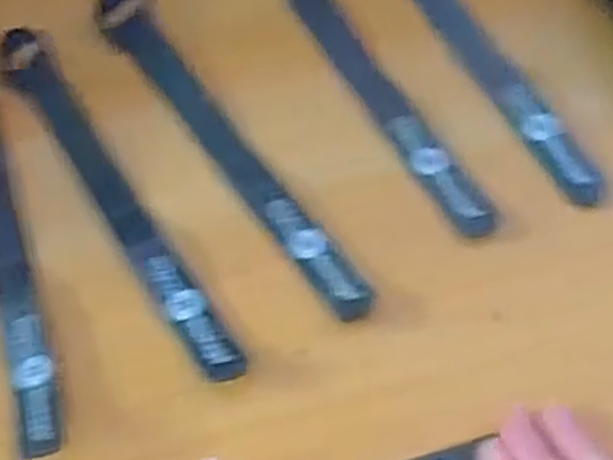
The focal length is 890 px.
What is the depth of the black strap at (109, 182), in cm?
38.1
